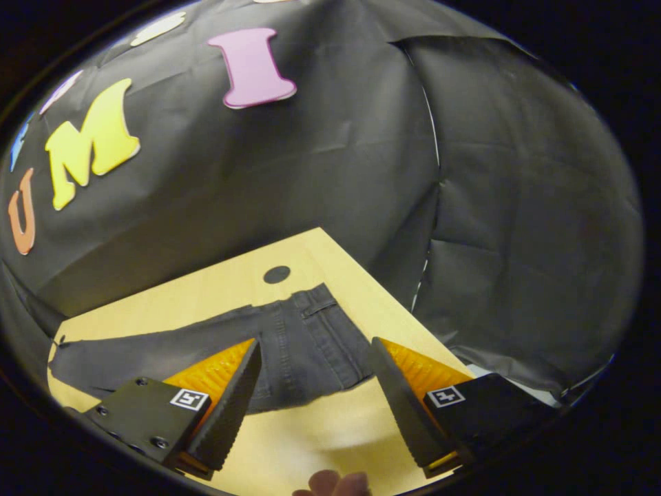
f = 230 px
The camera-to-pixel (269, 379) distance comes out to 18.8 cm.
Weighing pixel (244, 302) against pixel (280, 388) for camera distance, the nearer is pixel (280, 388).
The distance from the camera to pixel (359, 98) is 40.1 cm.
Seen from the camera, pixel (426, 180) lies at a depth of 54.1 cm.
